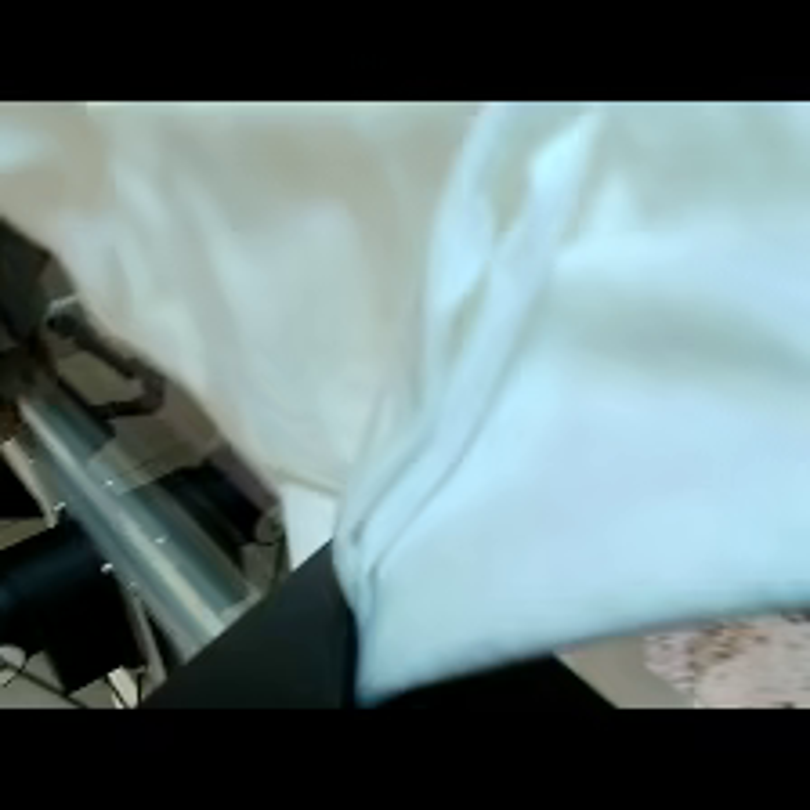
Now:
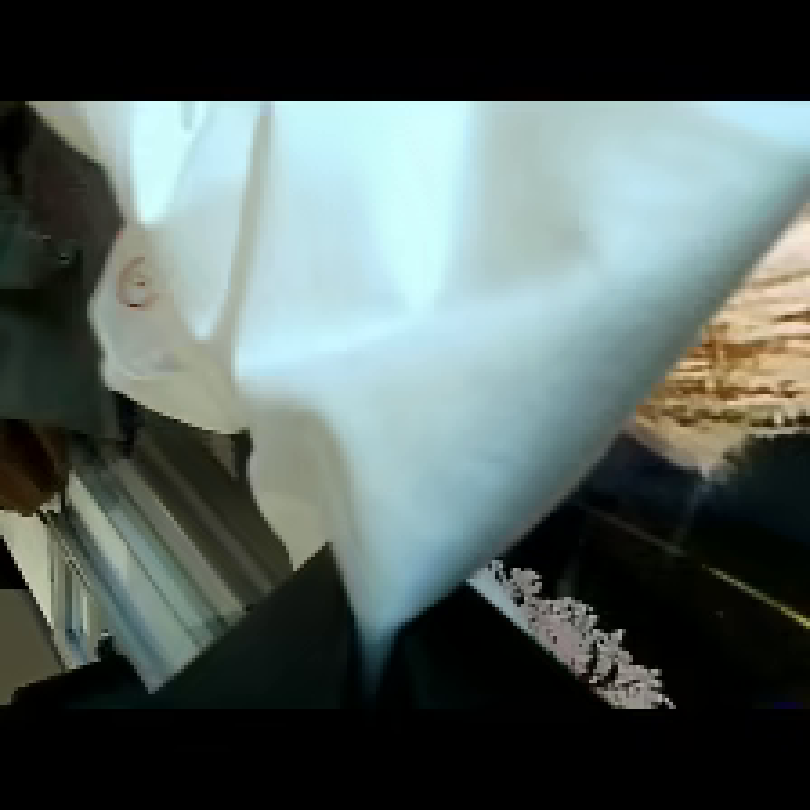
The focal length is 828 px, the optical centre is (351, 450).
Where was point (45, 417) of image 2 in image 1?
out of view
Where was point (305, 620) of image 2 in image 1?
on the gripper
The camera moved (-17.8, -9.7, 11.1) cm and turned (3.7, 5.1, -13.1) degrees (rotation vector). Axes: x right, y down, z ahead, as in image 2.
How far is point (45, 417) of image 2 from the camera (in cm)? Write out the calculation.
Match in image 1: out of view, so can't triangulate
Depth ≈ 56.3 cm
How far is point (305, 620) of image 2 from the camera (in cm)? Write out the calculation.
Match in image 1: it moves with the camera, so can't triangulate
Depth ≈ 12.2 cm
